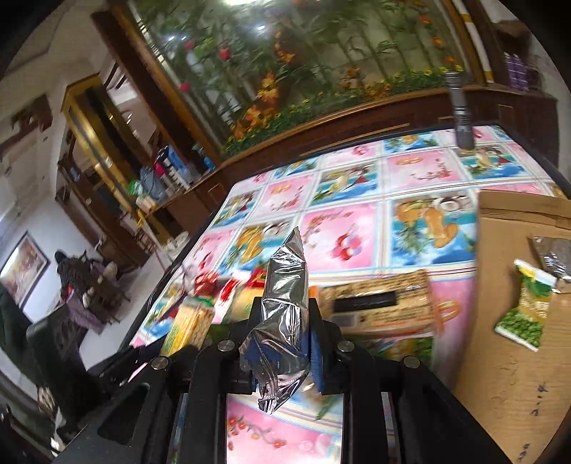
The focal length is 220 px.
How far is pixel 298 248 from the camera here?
4.67 inches

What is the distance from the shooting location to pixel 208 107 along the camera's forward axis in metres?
1.209

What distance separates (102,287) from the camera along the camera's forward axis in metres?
2.317

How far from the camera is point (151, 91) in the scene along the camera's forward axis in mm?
1103

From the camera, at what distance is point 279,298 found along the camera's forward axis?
3.93 inches

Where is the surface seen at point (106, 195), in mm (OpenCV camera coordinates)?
(-2949, -862, 2755)

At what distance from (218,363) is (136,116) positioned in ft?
16.971

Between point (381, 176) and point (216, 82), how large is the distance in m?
1.304

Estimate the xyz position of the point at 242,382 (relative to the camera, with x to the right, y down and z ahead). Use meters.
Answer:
(-0.015, 0.050, 0.069)

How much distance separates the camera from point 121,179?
161.5 cm

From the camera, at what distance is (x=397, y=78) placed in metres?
0.795

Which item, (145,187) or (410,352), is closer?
(410,352)

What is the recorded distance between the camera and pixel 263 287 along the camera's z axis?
0.871 feet

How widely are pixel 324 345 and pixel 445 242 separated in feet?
0.677

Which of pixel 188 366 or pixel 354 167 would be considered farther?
pixel 354 167

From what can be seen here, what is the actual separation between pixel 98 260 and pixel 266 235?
4.220 metres

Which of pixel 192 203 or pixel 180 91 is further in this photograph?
pixel 192 203

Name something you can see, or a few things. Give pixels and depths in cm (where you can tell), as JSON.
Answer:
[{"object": "grey flashlight", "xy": [460, 114]}, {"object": "dark packet", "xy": [555, 253]}, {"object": "green pea snack bag", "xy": [525, 314]}, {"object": "crumpled silver foil packet", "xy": [284, 307], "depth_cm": 9.7}]
